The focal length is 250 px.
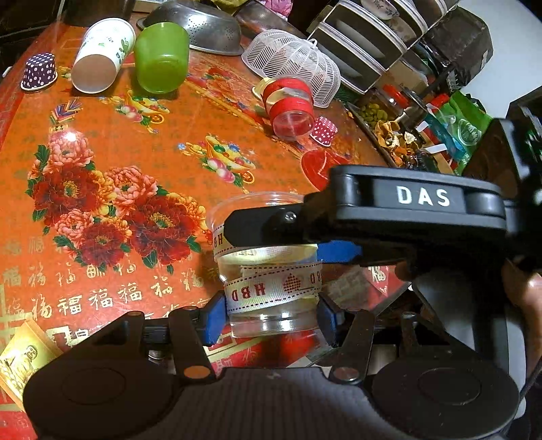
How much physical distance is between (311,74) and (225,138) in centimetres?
26.7

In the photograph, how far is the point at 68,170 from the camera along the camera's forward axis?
0.468 feet

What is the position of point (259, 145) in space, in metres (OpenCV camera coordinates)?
(-0.013, -0.111, 0.284)

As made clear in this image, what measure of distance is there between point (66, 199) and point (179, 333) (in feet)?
0.455

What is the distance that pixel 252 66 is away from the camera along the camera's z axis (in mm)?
401

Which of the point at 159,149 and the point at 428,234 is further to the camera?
the point at 159,149

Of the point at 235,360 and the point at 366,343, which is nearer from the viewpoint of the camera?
the point at 366,343

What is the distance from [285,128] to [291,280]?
230 millimetres

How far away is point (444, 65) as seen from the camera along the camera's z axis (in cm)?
66.7

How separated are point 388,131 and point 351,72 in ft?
0.724

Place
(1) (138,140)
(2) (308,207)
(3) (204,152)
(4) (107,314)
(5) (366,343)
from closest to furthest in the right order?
(5) (366,343)
(2) (308,207)
(4) (107,314)
(1) (138,140)
(3) (204,152)

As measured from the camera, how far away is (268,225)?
0.108 m

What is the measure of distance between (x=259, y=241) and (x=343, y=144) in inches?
15.75

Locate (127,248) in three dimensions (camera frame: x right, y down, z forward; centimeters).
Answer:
(-9.4, 0.6, 14.8)

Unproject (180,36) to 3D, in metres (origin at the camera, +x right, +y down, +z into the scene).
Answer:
(-0.104, -0.234, 0.207)

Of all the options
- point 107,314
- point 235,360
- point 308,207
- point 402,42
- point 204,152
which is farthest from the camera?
point 402,42

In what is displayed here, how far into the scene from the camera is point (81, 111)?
0.168 metres

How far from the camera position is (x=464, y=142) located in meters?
0.729

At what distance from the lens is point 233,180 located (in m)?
0.231

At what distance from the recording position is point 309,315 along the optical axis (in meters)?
0.130

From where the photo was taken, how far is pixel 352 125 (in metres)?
0.545

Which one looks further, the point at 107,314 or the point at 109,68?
the point at 109,68

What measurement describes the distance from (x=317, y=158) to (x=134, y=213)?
26.7 centimetres
